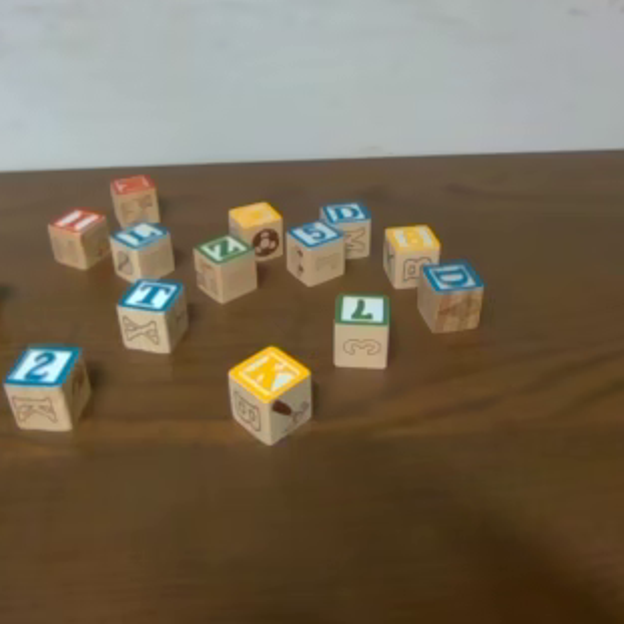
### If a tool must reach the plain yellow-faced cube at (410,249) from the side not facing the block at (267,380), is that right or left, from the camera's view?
right

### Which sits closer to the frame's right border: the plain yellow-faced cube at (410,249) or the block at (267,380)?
the plain yellow-faced cube

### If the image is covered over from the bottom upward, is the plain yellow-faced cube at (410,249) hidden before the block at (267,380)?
no

